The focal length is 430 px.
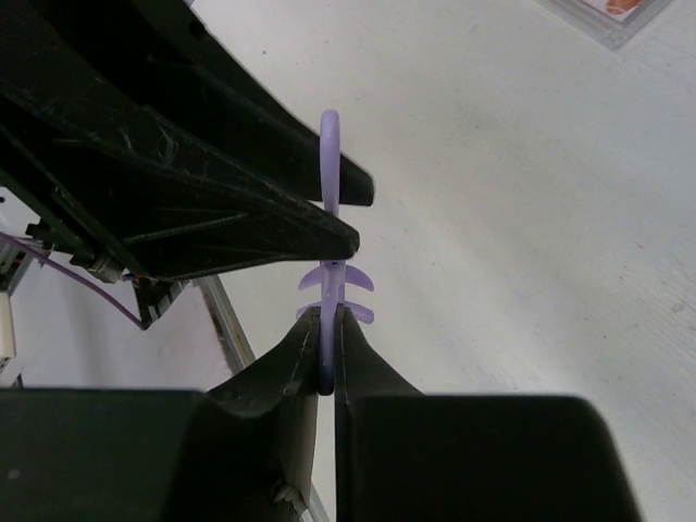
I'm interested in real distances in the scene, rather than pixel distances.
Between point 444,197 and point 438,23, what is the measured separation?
162mm

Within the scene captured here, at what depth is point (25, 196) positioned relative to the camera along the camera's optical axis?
13.4 cm

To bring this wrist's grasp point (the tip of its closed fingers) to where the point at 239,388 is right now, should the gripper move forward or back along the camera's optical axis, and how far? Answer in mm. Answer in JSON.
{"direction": "back", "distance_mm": 72}

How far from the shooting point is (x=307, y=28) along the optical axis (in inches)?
18.81

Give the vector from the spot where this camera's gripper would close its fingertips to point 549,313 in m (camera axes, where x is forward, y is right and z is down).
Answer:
(0.122, 0.135, 0.013)

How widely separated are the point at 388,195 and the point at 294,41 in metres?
0.25

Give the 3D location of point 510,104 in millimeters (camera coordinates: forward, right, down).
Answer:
(314, 120, -121)

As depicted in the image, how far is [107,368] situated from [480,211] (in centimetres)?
56.2

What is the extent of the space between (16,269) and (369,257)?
93.6 centimetres

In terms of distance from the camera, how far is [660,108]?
0.838 feet

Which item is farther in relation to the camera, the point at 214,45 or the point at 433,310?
the point at 433,310

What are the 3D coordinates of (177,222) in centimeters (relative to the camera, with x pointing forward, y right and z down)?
(14.6, -5.9, -1.5)

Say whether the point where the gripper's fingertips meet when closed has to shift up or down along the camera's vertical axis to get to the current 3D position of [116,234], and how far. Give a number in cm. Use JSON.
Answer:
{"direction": "up", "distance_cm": 2.8}

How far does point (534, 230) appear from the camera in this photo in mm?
287

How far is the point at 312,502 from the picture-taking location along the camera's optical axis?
0.304 feet

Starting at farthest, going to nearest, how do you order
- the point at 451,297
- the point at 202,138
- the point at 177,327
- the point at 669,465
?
the point at 177,327 > the point at 451,297 > the point at 669,465 > the point at 202,138

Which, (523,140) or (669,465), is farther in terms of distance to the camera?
(523,140)

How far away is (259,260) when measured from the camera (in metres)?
0.16

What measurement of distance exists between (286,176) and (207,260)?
44 millimetres

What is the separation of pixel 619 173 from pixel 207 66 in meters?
0.25

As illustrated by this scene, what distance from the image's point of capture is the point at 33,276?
0.87 meters

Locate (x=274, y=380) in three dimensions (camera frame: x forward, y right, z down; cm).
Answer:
(8.2, -1.4, 2.2)

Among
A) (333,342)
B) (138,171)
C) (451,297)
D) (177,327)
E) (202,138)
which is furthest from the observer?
(177,327)

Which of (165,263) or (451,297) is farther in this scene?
(451,297)

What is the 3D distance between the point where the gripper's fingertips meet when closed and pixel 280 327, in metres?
0.27

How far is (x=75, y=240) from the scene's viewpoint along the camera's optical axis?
0.486 ft

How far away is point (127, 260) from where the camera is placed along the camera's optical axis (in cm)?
15.4
